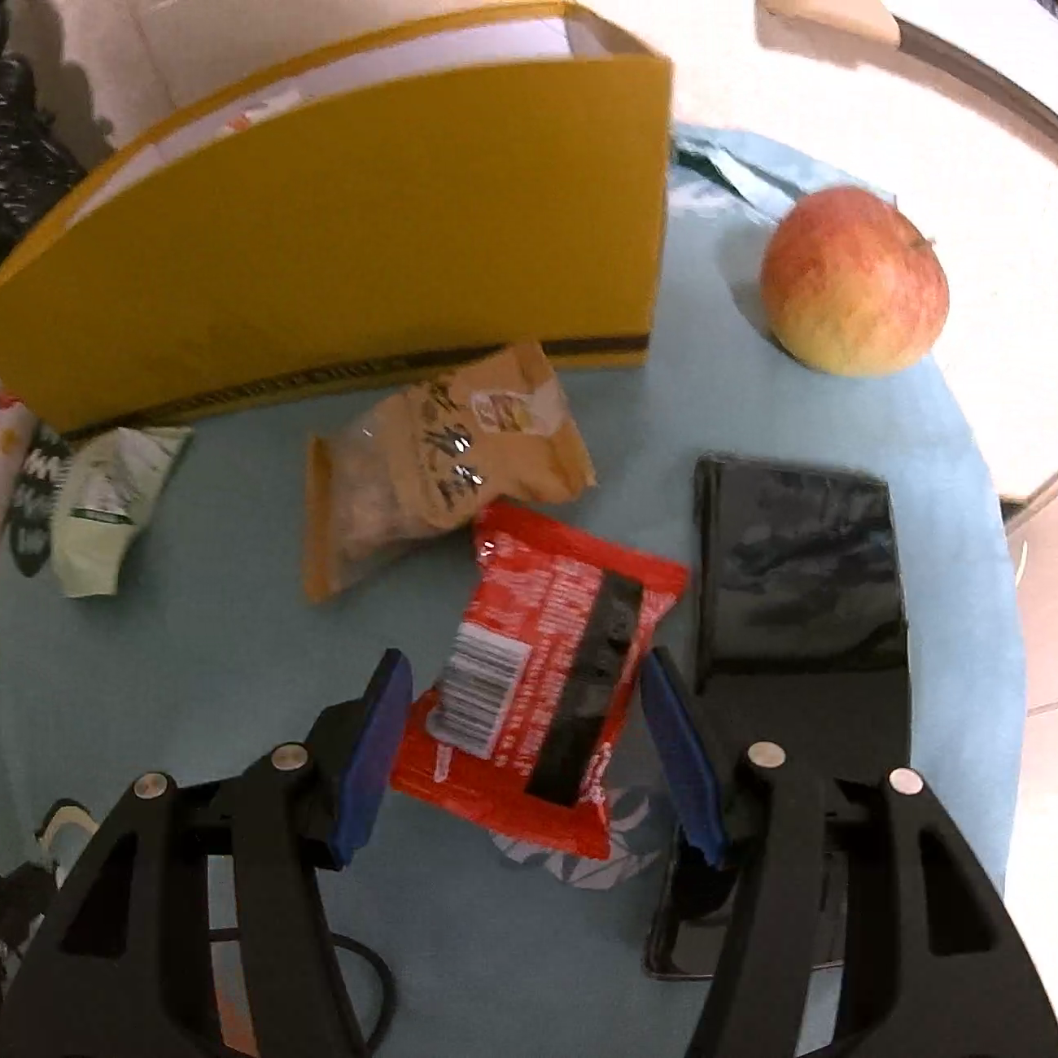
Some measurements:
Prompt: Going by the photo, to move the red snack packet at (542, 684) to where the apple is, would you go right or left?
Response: right

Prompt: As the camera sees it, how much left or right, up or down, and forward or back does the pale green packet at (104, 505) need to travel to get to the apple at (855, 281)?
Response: right: 288 mm, up: 73 mm, back: 28 mm

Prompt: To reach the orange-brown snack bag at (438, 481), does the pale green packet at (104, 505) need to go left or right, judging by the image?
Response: right

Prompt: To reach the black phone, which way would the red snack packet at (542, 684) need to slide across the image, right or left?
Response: right

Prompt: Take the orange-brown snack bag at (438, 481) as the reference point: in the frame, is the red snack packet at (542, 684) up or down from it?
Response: down

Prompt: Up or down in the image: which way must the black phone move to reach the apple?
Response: up

